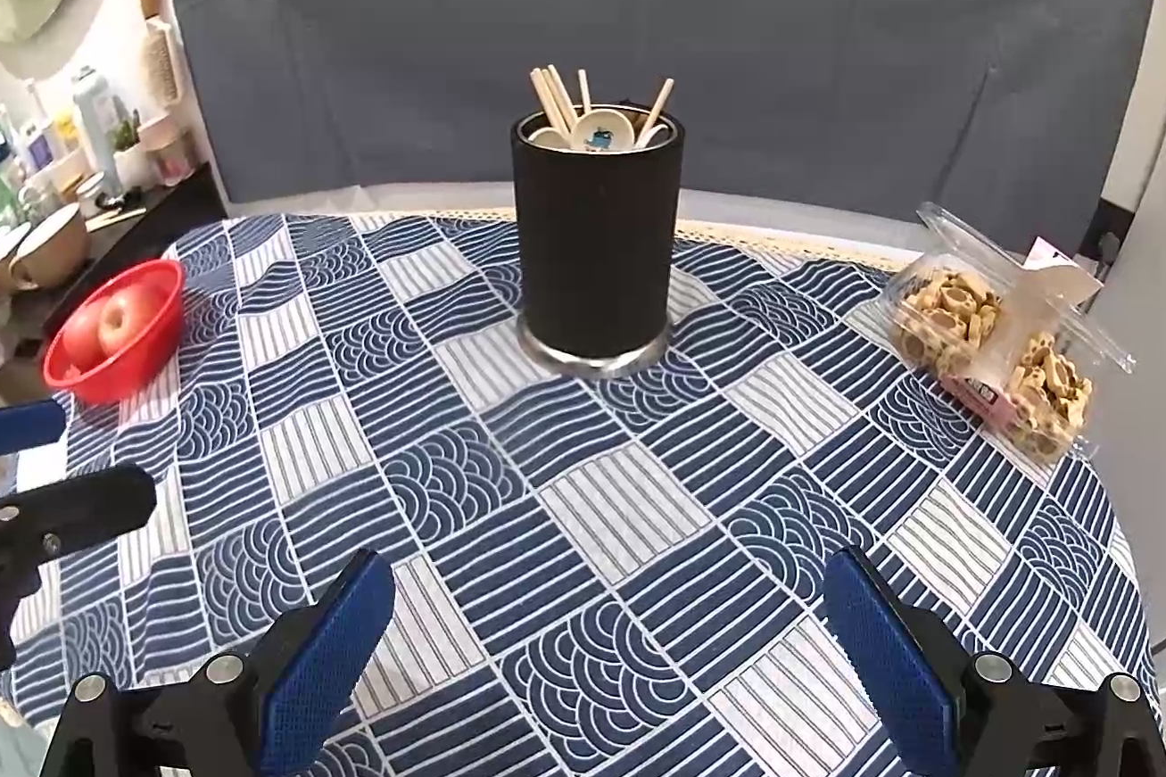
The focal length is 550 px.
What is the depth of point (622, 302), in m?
0.351
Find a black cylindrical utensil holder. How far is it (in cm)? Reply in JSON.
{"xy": [595, 246], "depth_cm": 31.7}
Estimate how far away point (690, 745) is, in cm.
22.1
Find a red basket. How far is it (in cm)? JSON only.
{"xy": [149, 344], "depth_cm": 34.8}
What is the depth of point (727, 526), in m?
0.306
